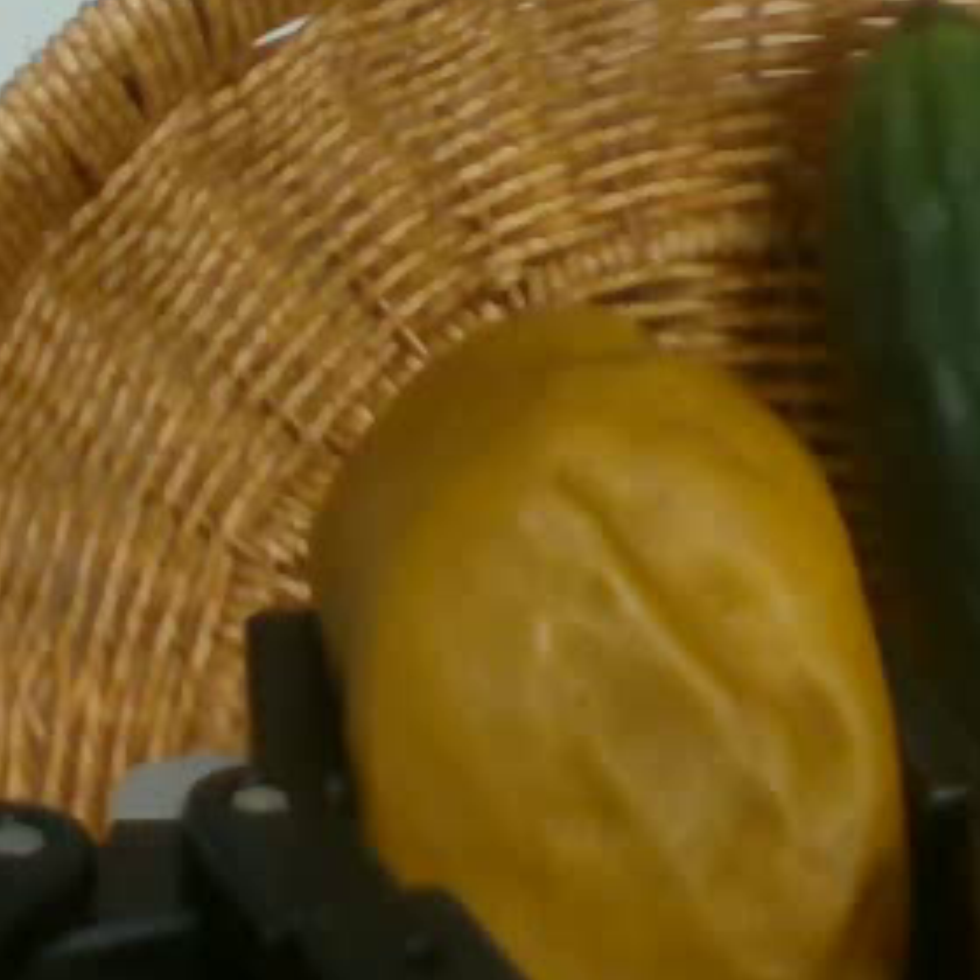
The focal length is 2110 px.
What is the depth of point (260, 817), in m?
0.134
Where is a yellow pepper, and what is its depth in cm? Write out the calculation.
Pixel: (586, 586)
Edge pixels: (350, 755), (874, 644)
Size in the image = sqrt((874 - 350)^2 + (755 - 644)^2) = 536 px
True size: about 3.8 cm
Depth = focal length * true size / size in the image = 2110 * 3.8 / 536 = 15.0 cm
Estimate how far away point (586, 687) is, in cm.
15.0
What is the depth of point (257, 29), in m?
0.270
